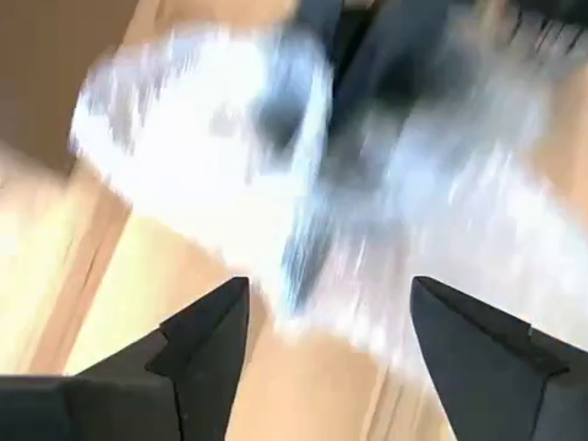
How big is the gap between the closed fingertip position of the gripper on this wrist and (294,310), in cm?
15.4

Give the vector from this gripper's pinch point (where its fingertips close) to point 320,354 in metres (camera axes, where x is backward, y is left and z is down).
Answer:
(-0.144, -0.006, 0.066)

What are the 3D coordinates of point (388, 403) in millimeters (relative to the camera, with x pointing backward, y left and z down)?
(-248, -60, 116)

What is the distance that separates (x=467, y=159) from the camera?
28.0cm

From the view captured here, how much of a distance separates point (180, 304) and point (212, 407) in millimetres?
194

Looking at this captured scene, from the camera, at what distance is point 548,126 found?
28.6cm

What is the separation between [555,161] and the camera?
28.1 cm

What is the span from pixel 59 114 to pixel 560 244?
1.129 feet

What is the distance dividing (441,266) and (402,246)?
0.096 ft

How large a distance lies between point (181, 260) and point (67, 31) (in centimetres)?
15.6

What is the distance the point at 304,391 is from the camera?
248 mm

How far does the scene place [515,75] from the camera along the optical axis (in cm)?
29.3

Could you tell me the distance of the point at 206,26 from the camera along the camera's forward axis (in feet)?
0.99

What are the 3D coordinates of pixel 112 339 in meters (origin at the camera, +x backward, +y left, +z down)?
(-0.254, 0.117, 0.077)

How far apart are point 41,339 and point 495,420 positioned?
0.902 ft

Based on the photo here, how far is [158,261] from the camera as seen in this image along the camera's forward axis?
0.27 meters

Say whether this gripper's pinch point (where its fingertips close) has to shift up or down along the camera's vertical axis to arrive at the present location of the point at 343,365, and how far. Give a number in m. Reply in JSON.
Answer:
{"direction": "down", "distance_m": 0.073}

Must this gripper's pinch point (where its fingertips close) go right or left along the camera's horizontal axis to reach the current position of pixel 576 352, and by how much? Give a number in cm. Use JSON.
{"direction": "right", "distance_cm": 3.7}

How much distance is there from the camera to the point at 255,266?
264mm

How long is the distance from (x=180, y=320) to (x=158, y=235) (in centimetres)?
20.5

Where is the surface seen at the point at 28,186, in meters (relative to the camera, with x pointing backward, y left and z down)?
(-0.275, 0.185, -0.024)

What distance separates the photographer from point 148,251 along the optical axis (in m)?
0.27
